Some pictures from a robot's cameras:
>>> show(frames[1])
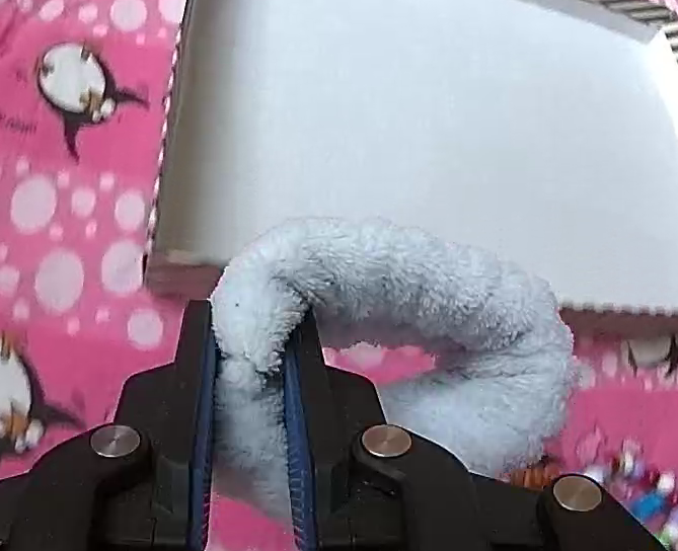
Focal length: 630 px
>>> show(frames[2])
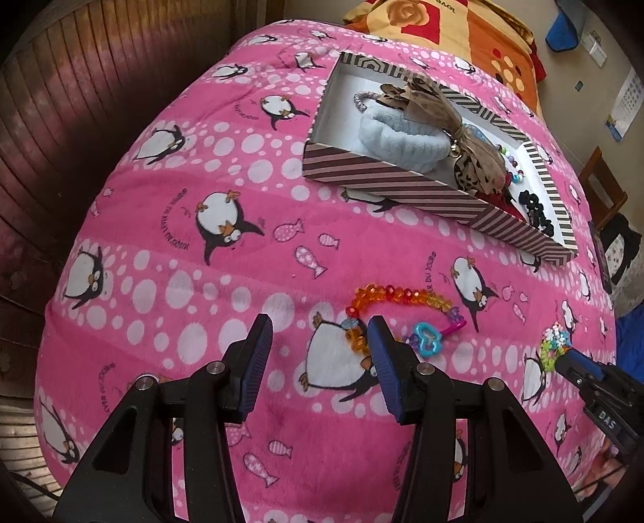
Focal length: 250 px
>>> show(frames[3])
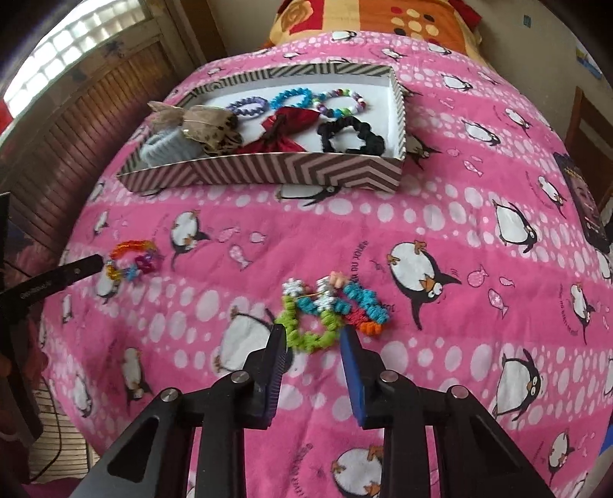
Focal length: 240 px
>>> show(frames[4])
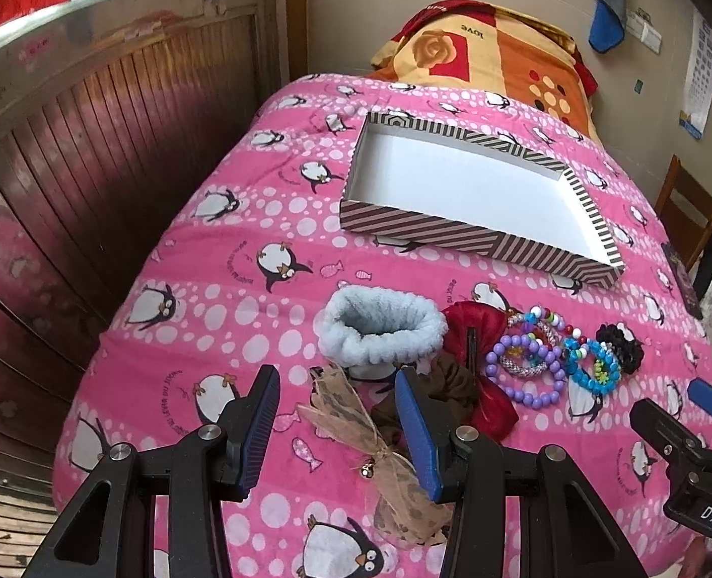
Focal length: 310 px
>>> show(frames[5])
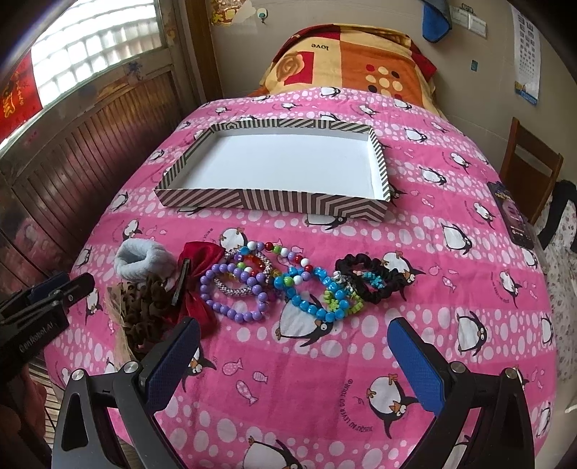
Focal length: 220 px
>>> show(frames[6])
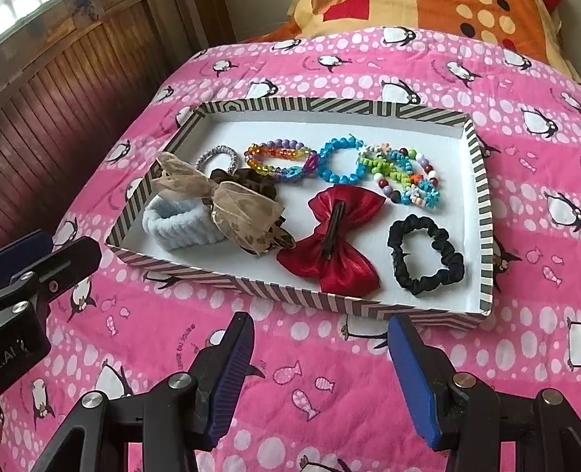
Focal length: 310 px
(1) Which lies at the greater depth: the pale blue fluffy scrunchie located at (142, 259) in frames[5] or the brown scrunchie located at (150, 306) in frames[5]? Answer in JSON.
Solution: {"value": "pale blue fluffy scrunchie"}
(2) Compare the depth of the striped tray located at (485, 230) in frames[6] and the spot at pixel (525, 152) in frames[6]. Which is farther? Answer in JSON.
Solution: {"value": "spot at pixel (525, 152) in frames[6]"}
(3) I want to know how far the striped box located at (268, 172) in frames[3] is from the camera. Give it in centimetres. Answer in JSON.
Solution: {"value_cm": 18}
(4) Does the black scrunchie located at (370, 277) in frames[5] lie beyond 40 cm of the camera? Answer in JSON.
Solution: {"value": false}
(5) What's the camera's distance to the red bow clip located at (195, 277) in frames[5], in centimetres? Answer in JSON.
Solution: {"value_cm": 22}
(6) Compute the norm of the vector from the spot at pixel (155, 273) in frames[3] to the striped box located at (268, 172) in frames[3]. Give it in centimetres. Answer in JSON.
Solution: {"value_cm": 13}
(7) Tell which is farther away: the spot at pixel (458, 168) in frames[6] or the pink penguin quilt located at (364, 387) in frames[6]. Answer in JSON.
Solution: {"value": "spot at pixel (458, 168) in frames[6]"}
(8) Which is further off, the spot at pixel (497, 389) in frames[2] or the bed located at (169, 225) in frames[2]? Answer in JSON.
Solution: {"value": "bed located at (169, 225) in frames[2]"}
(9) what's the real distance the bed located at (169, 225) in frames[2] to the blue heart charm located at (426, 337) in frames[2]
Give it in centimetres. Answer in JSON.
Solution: {"value_cm": 19}
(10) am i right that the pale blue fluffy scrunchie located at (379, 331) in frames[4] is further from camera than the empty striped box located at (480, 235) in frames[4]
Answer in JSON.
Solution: {"value": false}
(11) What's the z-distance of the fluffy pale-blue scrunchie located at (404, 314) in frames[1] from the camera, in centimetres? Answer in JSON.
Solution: {"value_cm": 11}
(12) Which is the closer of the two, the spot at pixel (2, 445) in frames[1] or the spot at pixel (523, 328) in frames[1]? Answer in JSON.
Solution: {"value": "spot at pixel (523, 328) in frames[1]"}
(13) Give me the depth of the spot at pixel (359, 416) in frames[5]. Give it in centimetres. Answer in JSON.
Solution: {"value_cm": 15}
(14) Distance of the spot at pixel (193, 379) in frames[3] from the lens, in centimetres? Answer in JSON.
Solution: {"value_cm": 14}
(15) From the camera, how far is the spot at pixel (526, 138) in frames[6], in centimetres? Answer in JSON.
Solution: {"value_cm": 29}
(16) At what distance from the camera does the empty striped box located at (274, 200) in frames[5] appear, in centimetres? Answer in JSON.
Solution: {"value_cm": 26}
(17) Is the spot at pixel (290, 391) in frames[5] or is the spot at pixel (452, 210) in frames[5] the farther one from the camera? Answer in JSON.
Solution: {"value": "spot at pixel (452, 210) in frames[5]"}
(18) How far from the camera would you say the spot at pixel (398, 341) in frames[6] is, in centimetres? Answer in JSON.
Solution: {"value_cm": 10}
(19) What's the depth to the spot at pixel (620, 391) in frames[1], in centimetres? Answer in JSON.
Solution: {"value_cm": 28}
